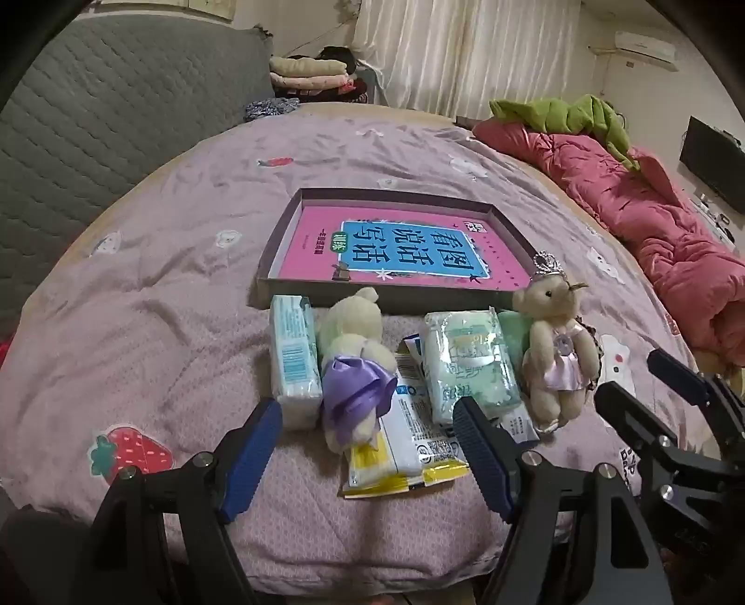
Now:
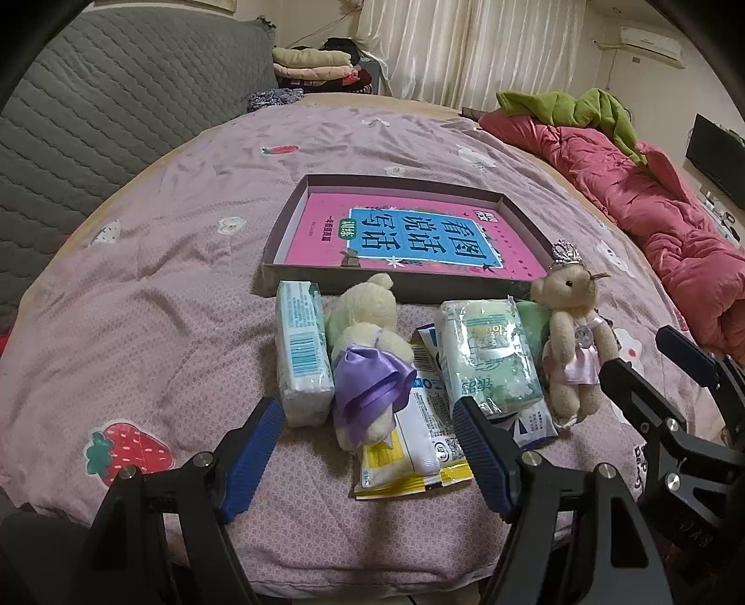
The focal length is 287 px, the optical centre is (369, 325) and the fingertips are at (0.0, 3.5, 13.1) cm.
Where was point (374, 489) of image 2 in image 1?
[361, 488]
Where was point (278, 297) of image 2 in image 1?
[271, 310]
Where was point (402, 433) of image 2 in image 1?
[386, 436]
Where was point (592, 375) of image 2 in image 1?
[572, 381]
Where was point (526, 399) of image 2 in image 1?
[505, 405]
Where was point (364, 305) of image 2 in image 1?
[351, 318]
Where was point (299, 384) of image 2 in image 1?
[290, 390]
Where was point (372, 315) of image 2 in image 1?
[359, 326]
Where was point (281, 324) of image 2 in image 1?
[274, 335]
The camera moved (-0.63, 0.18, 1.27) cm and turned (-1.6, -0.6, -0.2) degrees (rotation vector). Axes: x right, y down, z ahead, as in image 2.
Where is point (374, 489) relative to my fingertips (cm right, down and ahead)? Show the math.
Same point in image 1: (361, 488)
Lens distortion: large, but it mostly cancels out here
Without the rotation = (361, 488) rotated by (1.6, 0.6, 0.2) degrees = (364, 478)
Parallax in y = 478 - 489 = -11 px
Pixels from centre = 478 - 325 = 153 px
Depth = (focal length · move down - pixels from centre · move ahead) / parallax = (287 · 0.18 - 153 · 1.27) / (-11) = (51.66 - 194.31) / (-11) = -142.65 / (-11) = 13.0 cm
Right of the camera ≈ 0.3 cm
Down from the camera ≈ 8.5 cm
Offset = (right, down, depth) - fingertips = (0.3, 8.5, 13.0) - (0.0, 3.5, 13.1) = (0.3, 5.0, -0.1) cm
Would the fingertips close on that exact spot? no
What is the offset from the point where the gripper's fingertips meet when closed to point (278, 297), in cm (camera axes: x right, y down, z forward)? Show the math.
Same point in image 1: (271, 310)
Lens distortion: small
Without the rotation = (271, 310) rotated by (1.6, 0.6, 0.2) degrees = (274, 302)
Parallax in y = 302 - 297 = 5 px, too small to triangulate
Estimated depth ≈ 16.6 cm
Right of the camera ≈ -5.5 cm
Down from the camera ≈ -1.7 cm
Offset = (right, down, depth) - fingertips = (-5.5, -1.7, 16.6) - (0.0, 3.5, 13.1) = (-5.5, -5.2, 3.5) cm
Would the fingertips close on that exact spot? no
